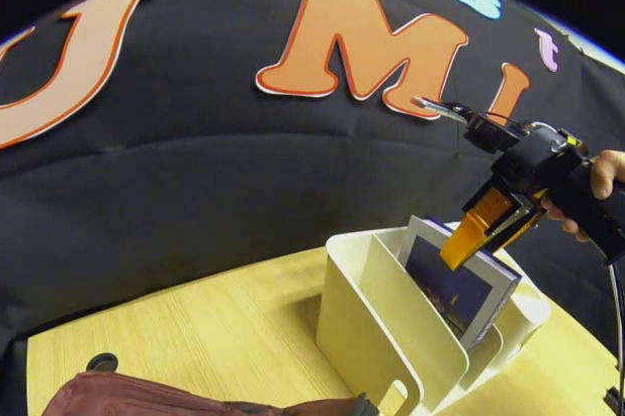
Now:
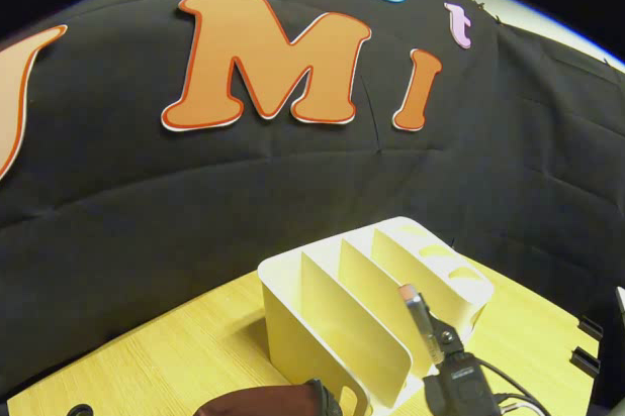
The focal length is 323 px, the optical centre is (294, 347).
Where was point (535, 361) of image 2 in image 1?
[571, 393]
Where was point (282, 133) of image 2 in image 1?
[369, 117]
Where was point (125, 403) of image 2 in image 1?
[154, 359]
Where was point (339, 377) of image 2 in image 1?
[393, 370]
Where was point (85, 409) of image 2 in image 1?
[110, 359]
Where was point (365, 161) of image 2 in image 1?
[443, 160]
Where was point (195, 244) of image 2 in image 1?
[261, 211]
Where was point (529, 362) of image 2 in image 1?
[566, 393]
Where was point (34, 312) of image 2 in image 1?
[79, 252]
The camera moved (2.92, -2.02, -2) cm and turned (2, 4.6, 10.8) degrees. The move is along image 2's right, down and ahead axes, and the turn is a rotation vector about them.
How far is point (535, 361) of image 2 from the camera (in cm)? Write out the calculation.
Match in image 1: (571, 393)
Lens distortion: too large to triangulate
Depth ≈ 52.5 cm
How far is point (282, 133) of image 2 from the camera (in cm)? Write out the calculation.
Match in image 1: (369, 117)
Lens distortion: too large to triangulate
Depth ≈ 40.8 cm
